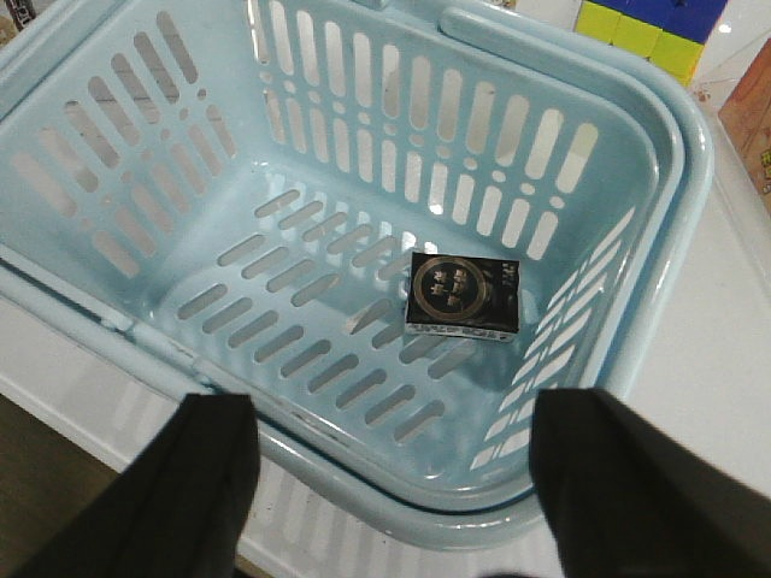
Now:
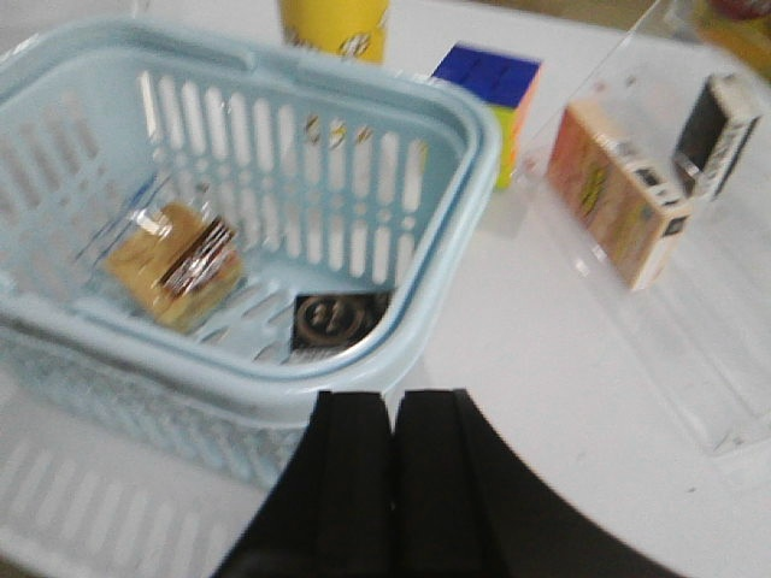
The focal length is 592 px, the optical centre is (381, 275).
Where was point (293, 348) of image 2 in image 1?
[408, 320]
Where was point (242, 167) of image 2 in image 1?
[362, 108]
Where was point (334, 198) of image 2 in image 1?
[468, 158]
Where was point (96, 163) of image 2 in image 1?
[197, 87]
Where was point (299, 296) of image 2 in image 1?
[415, 252]
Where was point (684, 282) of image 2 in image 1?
out of view
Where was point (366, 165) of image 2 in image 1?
[515, 135]
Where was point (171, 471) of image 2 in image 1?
hidden
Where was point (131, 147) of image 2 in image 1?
[235, 67]
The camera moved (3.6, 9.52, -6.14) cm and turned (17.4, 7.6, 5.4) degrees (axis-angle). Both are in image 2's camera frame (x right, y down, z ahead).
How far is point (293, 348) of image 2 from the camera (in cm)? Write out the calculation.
Match in image 1: (408, 320)
Lens distortion: small
With the camera's turn undone = (408, 320) rotated by (-17.4, -7.6, -5.4) degrees = (341, 512)
Parallax in y = 512 − 348 = 164 px
Pixels from centre = 512 − 275 = 237 px
Depth = (focal length × move down − pixels from centre × move ahead) / parallax = (592 × 9.52 − 237 × (-6.14)) / 164 = (5635.84 − (-1455.18)) / 164 = 7091.02 / 164 = 43.2 cm
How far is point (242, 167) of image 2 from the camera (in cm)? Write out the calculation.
Match in image 1: (362, 108)
Lens distortion: small
With the camera's turn undone = (362, 108) rotated by (-17.4, -7.6, -5.4) degrees = (277, 297)
Parallax in y = 297 − 167 = 130 px
Pixels from centre = 297 − 275 = 22 px
Depth = (focal length × move down − pixels from centre × move ahead) / parallax = (592 × 9.52 − 22 × (-6.14)) / 130 = (5635.84 − (-135.08)) / 130 = 5770.92 / 130 = 44.4 cm
